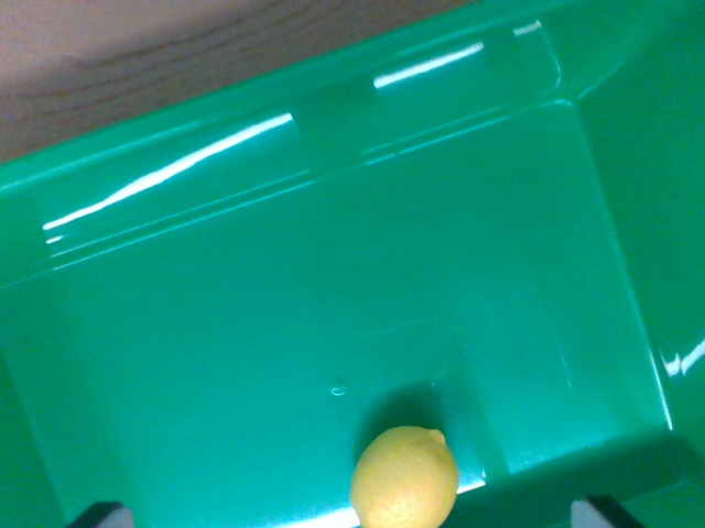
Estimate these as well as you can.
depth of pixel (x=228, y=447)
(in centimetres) Estimated at 38.6 centimetres.
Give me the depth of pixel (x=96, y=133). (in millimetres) Somewhere near 241 millimetres.
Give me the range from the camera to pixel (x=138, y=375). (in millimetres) Its depth is about 382 millimetres.
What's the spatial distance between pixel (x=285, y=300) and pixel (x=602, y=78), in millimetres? roughly 200 millimetres
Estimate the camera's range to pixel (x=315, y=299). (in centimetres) 37.7 centimetres, roughly.
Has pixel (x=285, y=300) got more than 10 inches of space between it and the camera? Yes
